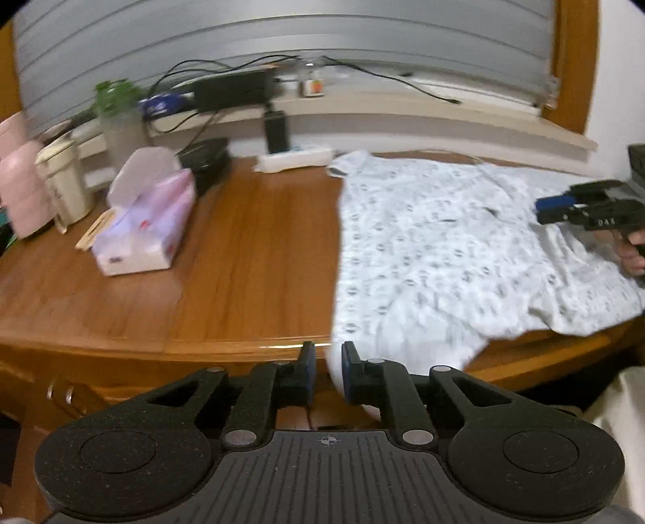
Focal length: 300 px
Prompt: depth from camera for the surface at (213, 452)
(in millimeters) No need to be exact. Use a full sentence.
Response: The surface at (213, 452) sits 54 millimeters from the camera.

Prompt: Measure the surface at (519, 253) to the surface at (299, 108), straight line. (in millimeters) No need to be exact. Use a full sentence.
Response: The distance separating the surface at (519, 253) and the surface at (299, 108) is roughly 408 millimeters.

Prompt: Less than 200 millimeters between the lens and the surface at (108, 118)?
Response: no

